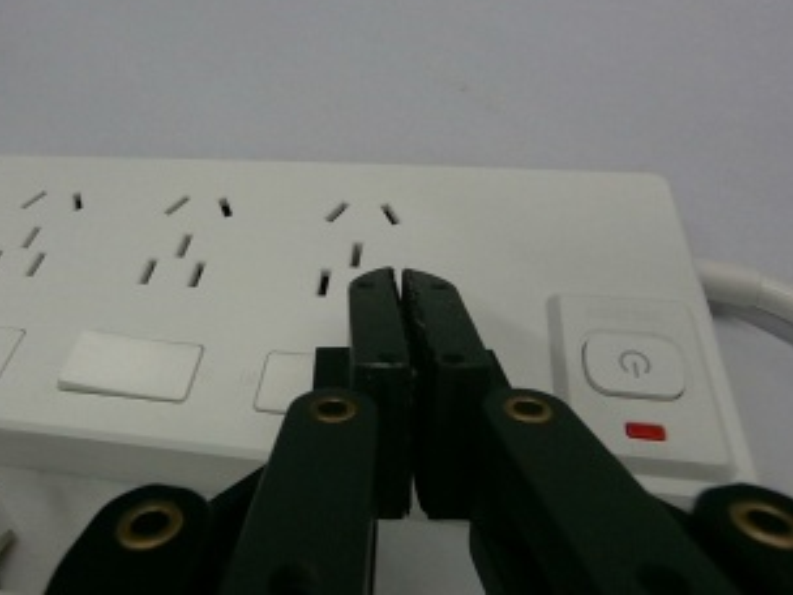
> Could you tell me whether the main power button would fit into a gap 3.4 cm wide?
Yes.
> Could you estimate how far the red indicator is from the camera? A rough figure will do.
10 cm.
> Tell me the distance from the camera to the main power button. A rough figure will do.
11 cm.
